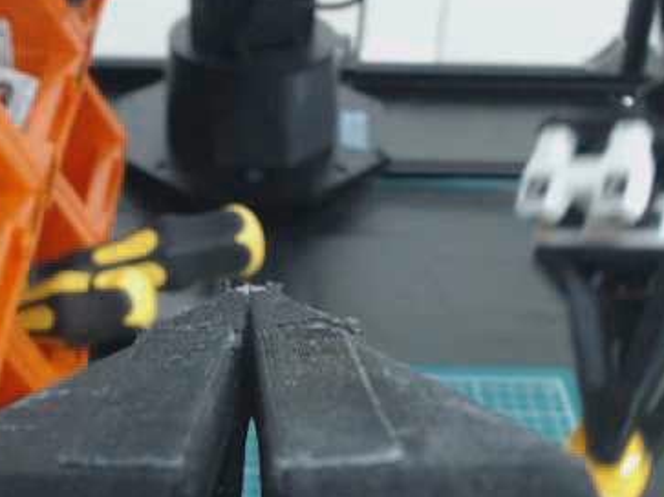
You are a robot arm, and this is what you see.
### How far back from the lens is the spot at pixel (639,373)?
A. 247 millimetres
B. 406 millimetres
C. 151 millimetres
B.

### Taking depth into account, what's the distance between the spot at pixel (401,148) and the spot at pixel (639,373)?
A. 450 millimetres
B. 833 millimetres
A.

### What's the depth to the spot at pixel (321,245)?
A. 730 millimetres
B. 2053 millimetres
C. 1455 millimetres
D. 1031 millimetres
A.

